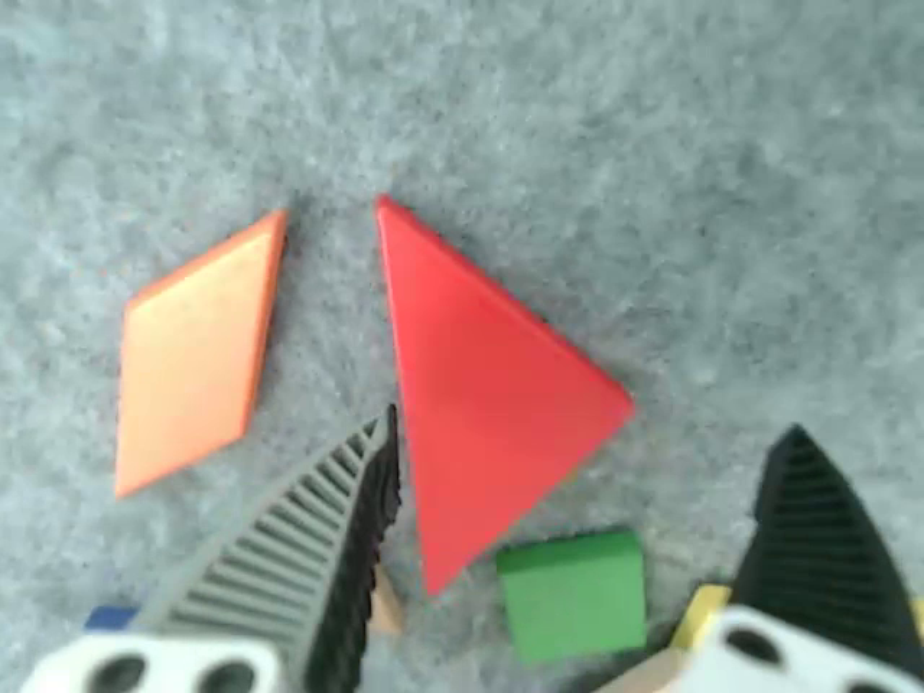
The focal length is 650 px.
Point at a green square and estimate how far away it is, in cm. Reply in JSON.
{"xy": [572, 591], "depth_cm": 15.9}
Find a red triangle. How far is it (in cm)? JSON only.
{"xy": [508, 404], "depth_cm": 13.3}
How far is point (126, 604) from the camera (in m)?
0.167
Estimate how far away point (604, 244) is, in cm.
12.7
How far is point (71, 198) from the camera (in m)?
0.119
